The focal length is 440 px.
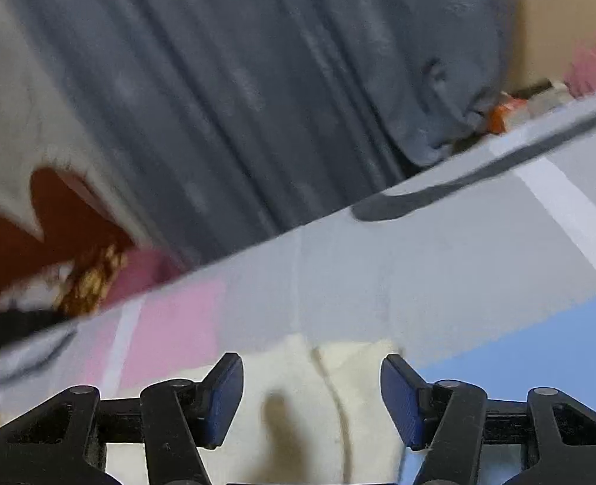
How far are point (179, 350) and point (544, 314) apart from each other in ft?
0.79

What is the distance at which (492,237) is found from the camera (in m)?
0.23

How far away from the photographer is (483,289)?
0.21 metres

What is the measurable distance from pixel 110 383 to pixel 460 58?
1002mm

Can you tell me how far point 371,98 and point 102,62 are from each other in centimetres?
73.7

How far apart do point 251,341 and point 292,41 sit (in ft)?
3.24

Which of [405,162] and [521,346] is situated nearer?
[521,346]

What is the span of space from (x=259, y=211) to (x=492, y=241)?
1082 millimetres

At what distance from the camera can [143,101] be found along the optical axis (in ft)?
3.63

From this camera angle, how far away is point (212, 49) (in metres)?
1.05

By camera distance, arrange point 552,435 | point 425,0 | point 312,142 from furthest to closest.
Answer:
point 312,142 > point 425,0 > point 552,435

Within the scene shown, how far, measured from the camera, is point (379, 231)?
0.29 meters

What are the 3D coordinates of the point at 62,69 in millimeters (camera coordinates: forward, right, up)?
(1090, -700, 518)

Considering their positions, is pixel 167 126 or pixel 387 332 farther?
pixel 167 126

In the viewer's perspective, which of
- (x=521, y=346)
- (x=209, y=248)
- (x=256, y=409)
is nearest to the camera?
(x=521, y=346)

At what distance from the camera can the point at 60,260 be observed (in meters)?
1.49

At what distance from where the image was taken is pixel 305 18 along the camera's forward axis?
1005 millimetres

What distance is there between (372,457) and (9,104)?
161.8 centimetres

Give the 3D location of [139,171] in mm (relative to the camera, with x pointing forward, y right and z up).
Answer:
(1261, -482, 219)

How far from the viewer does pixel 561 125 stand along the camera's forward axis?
27.9 cm

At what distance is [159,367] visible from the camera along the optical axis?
29.9cm

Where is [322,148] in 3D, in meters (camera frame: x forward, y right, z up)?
(1.209, 0.067, 0.263)

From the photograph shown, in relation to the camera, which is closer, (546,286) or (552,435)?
(552,435)
